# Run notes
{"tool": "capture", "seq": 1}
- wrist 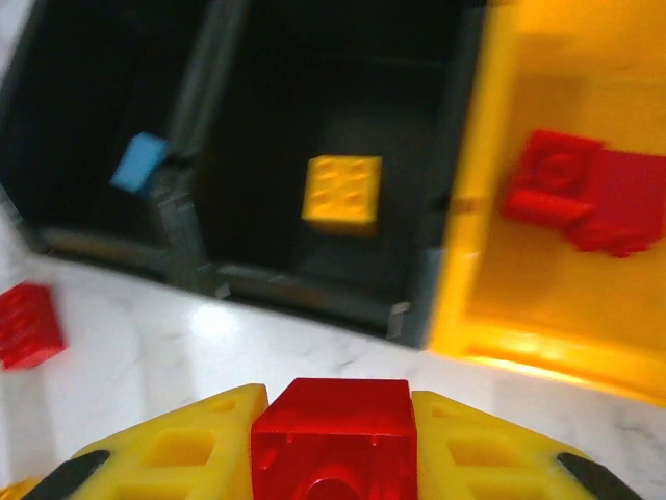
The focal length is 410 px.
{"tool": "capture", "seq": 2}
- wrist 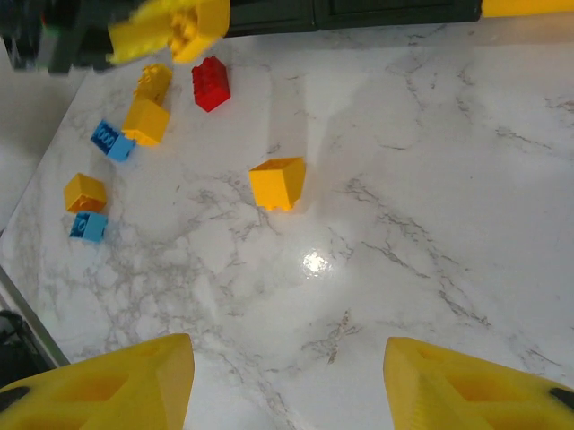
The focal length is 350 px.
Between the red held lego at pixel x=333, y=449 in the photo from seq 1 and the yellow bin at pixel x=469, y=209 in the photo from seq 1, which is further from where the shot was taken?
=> The yellow bin
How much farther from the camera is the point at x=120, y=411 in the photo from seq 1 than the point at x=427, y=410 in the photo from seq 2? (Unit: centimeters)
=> 18 centimeters
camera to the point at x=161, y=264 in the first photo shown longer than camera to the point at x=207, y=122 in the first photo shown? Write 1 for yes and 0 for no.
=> 1
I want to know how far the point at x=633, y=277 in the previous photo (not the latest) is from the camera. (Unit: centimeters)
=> 20 centimeters
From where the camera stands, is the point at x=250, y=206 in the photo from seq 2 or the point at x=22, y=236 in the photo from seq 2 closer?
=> The point at x=250, y=206 in the photo from seq 2
